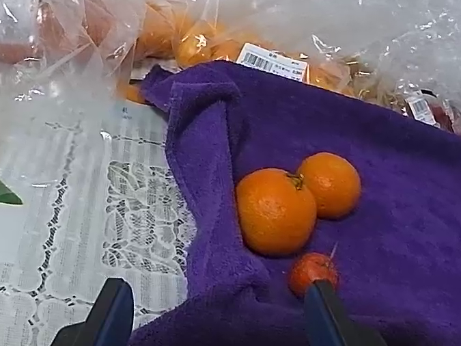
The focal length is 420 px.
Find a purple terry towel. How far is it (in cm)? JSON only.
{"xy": [428, 267], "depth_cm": 23.8}
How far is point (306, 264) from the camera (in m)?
0.19
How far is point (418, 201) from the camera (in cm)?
29.7
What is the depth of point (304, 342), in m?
0.14
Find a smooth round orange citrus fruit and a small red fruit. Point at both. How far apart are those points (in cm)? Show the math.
Smooth round orange citrus fruit: pixel (276, 208), depth ≈ 19.1 cm
Small red fruit: pixel (311, 267), depth ≈ 18.6 cm
Offset in the image plane ≈ 3.1 cm
Depth offset = 19.1 − 18.6 = 0.5 cm
Total distance = √(offset in the image plane² + depth offset²) = √(3.1² + 0.5²) = 3.1 cm
